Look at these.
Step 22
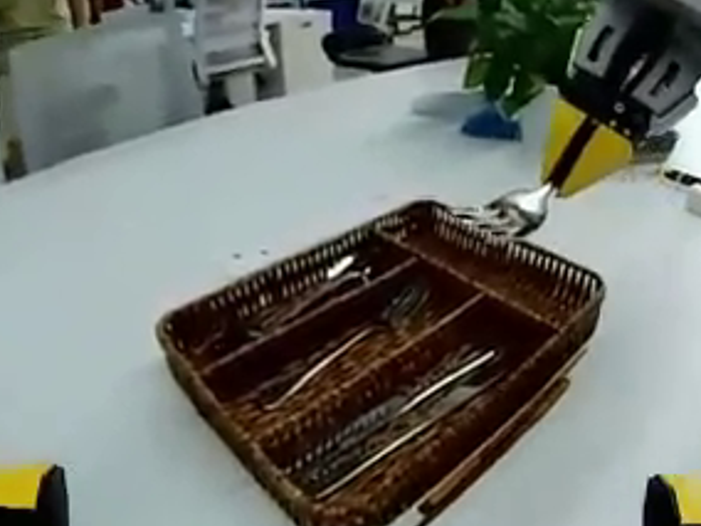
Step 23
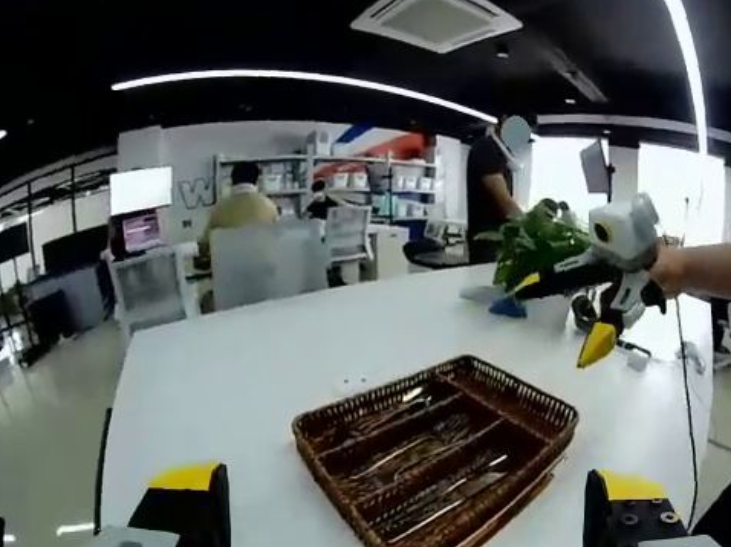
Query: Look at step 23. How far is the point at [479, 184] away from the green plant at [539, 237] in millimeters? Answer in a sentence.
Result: Between the point at [479, 184] and the green plant at [539, 237], the distance is 915 mm.
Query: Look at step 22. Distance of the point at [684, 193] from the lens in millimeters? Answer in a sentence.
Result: The image puts the point at [684, 193] at a depth of 724 mm.
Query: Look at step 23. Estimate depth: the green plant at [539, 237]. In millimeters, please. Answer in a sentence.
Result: Relative to the camera, the green plant at [539, 237] sits at a depth of 751 mm.
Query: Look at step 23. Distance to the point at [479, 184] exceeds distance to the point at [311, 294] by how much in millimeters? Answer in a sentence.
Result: The additional distance from the camera to the point at [479, 184], beyond the point at [311, 294], is 449 mm.
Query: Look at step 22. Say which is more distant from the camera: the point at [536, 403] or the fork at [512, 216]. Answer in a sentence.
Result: Seen from the camera, of the point at [536, 403] and the fork at [512, 216] the further one is the point at [536, 403].
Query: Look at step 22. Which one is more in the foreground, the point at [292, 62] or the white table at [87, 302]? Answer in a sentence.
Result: Of the two, the point at [292, 62] and the white table at [87, 302], the one nearest the camera is the white table at [87, 302].
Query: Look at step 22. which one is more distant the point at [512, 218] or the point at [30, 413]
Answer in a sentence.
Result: Of the point at [512, 218] and the point at [30, 413], the camera is farther from the point at [30, 413].
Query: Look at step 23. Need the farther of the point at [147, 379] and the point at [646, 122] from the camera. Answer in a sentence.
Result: Between the point at [147, 379] and the point at [646, 122], the greater distance from the camera belongs to the point at [646, 122].
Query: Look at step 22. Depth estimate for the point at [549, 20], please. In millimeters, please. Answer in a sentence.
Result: The camera sees the point at [549, 20] at a depth of 710 mm.
